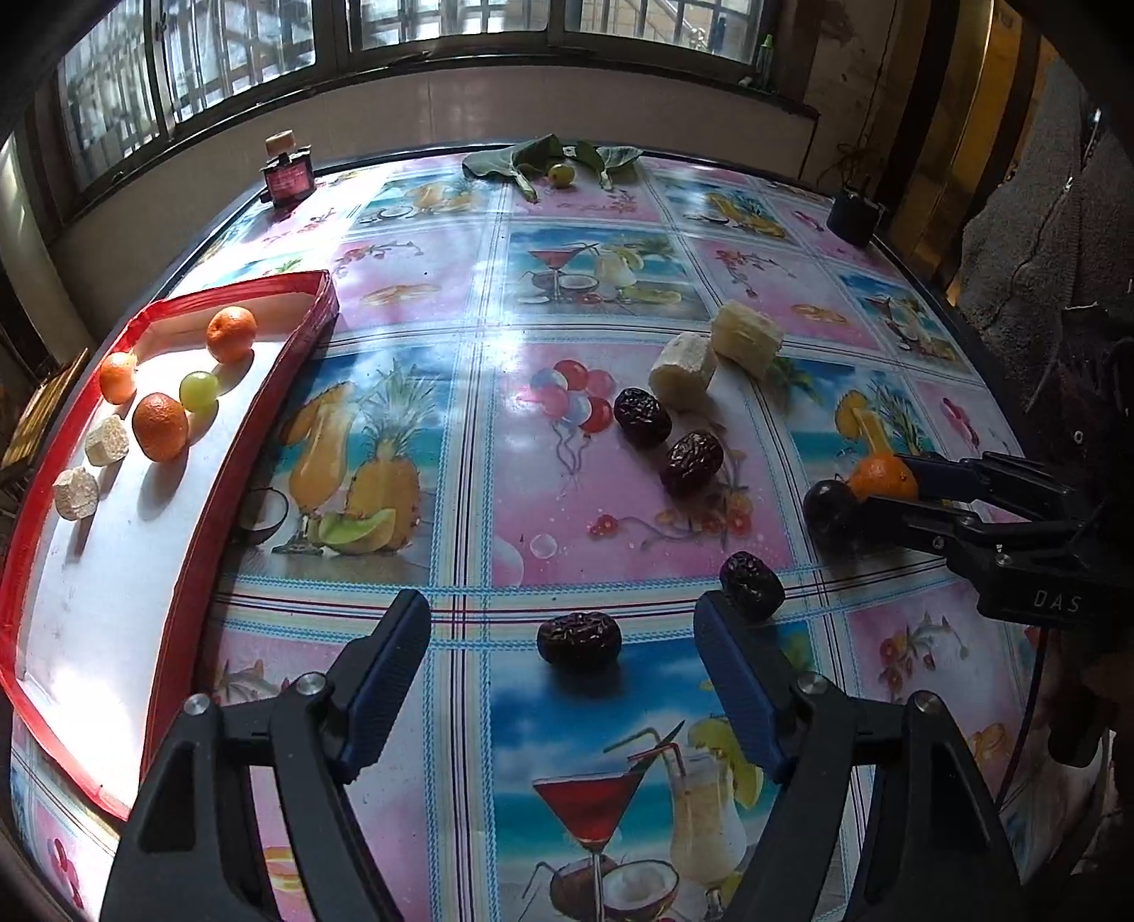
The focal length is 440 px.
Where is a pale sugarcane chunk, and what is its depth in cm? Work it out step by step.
Position in the image: (682, 369)
Opposite edges: (657, 359), (710, 380)
Size in pixels = sqrt((710 - 657)^2 + (380 - 359)^2) = 57 px
Physical size: about 2.5 cm
Depth = focal length * physical size / size in pixels = 440 * 2.5 / 57 = 19.3 cm
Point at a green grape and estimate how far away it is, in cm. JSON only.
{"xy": [198, 391], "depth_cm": 17.2}
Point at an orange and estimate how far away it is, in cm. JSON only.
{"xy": [230, 334], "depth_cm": 18.6}
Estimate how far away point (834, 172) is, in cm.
93.8
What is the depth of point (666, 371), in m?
0.186
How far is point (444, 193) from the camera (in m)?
0.339
